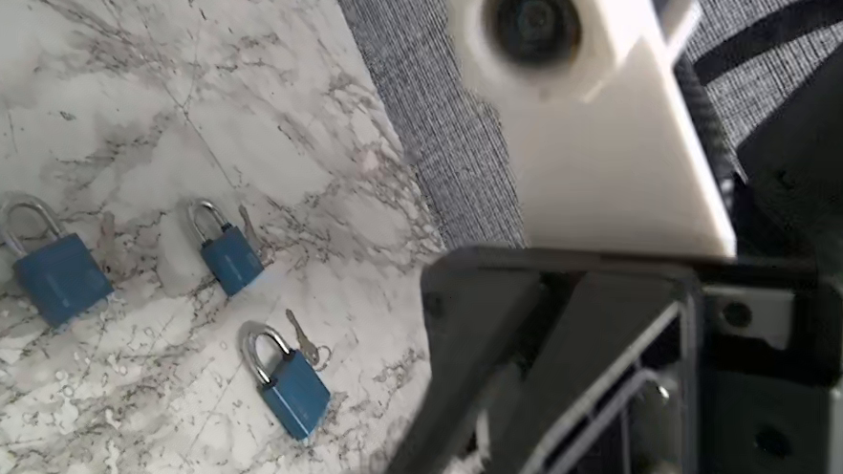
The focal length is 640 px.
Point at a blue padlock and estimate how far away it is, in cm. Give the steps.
Position in the image: (232, 257)
Endpoints: (196, 201), (248, 285)
Size in pixels = √((248 - 196)² + (285 - 201)²) = 99 px
True size ≈ 6.7 cm
Depth = focal length × true size / size in pixels = 640 × 6.7 / 99 = 43.3 cm
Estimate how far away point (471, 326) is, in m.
0.147
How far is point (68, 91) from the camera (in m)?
0.378
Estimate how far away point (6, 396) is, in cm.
28.1
